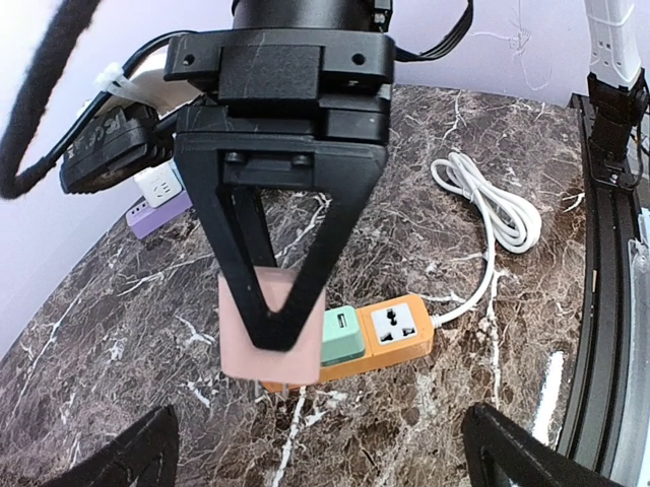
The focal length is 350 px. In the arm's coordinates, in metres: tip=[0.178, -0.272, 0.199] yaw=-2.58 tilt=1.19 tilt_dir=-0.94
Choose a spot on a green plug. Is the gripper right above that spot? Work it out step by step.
Green plug: pixel (343, 344)
Going straight down, the gripper lands at: (373, 480)
Offset right in the picture ≈ -0.009 m
Offset up in the picture ≈ 0.096 m
Picture right, in the arm's axes = (cos(yaw), sin(yaw)) = (cos(-2.58), sin(-2.58)) = (-0.846, -0.533)
Picture up, in the arm's axes = (-sin(yaw), cos(yaw)) = (0.533, -0.846)
Move = offset right · picture right + offset up · picture up = -0.009 · (-0.846, -0.533) + 0.096 · (0.533, -0.846) = (0.059, -0.076) m
Goal = tip + move = (0.178, -0.272) + (0.059, -0.076) = (0.237, -0.348) m
Length of the move = √(0.059² + (-0.076)²) = 0.096 m
Lined up (within 0.02 m)? 0.096 ≥ 0.02, so no
